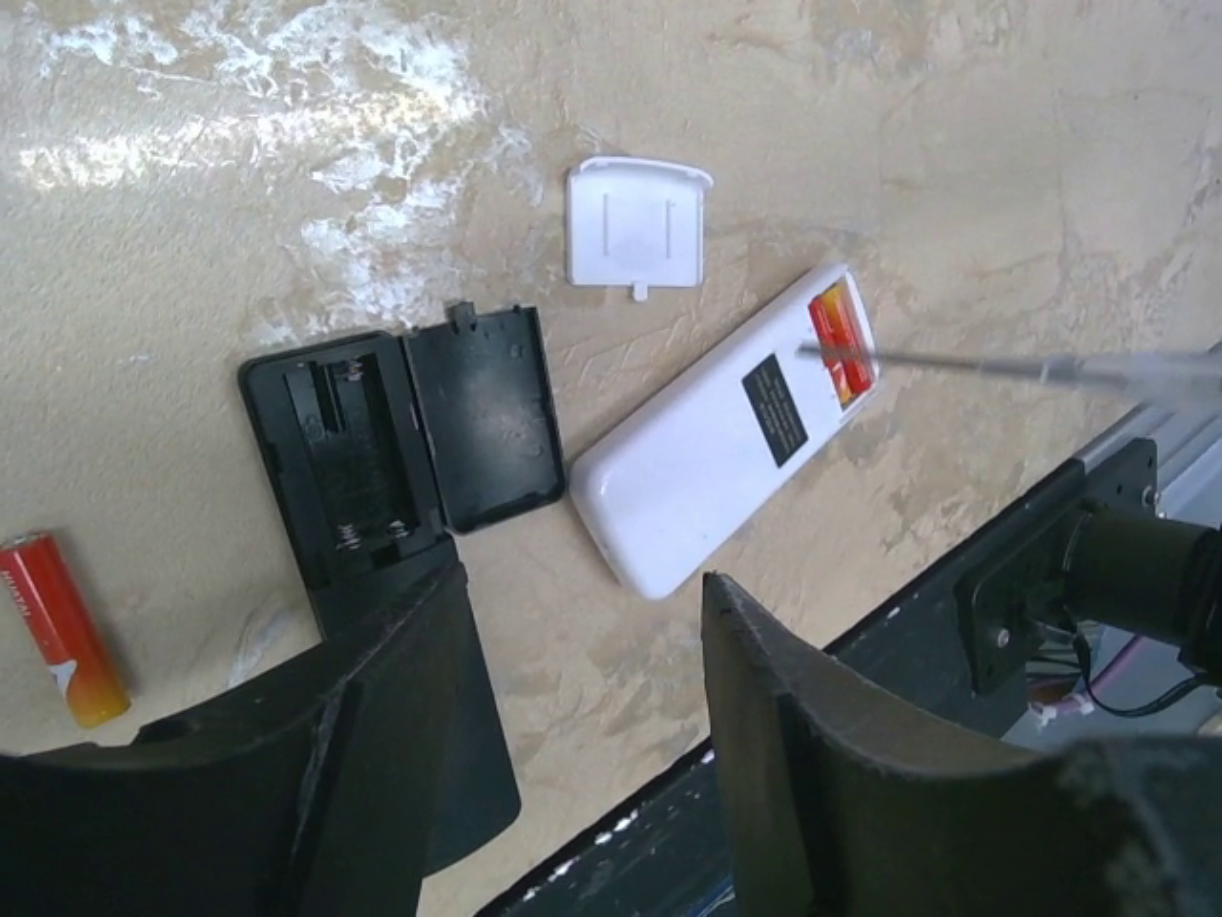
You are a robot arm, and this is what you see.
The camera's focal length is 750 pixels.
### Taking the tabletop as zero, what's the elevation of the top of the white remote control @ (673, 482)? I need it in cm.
It reaches 1.9 cm.

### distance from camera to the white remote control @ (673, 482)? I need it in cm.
Its depth is about 22.9 cm.

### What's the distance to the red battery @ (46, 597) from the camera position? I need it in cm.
Depth: 15.1 cm.

